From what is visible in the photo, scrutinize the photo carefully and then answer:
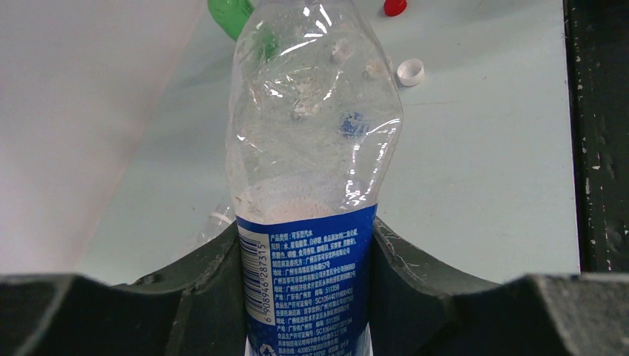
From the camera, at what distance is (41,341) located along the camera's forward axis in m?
0.031

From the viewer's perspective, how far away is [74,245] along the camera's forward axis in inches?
22.70

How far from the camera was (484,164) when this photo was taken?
30.6 cm

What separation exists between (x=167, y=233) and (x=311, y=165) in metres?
0.454

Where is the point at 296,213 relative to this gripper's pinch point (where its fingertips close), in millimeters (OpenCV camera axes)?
(-4, -7, -54)

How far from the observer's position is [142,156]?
62.0 cm

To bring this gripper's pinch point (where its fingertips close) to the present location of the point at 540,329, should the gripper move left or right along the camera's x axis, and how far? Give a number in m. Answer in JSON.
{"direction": "right", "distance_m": 0.026}

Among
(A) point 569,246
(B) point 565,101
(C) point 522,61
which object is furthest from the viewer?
(C) point 522,61

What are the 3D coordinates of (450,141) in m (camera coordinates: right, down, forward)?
(0.140, -0.039, 0.333)

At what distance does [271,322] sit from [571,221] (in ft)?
0.885

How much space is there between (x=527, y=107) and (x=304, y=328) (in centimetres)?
31.9

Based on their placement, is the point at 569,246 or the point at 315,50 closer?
the point at 315,50

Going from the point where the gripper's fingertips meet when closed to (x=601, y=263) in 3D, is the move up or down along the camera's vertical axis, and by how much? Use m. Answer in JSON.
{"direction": "down", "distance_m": 0.045}

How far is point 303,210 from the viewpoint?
0.316ft

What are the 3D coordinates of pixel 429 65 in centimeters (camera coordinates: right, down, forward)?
(13.7, -13.8, 38.8)

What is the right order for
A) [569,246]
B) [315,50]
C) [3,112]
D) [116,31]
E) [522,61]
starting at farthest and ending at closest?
[116,31] > [3,112] > [522,61] > [569,246] > [315,50]

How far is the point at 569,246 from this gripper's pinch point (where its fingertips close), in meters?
0.227

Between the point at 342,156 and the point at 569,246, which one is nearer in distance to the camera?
the point at 342,156

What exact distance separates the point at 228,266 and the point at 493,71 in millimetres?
365

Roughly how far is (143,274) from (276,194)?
0.465 metres

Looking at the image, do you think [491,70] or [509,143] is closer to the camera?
[509,143]

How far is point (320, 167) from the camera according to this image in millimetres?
98

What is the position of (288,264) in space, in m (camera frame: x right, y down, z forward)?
(-0.008, 0.026, 0.097)

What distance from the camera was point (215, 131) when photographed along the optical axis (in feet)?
1.769

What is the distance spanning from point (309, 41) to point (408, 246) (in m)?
0.069

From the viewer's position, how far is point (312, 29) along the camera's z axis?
0.316 ft

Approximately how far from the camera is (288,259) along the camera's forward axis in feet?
0.317
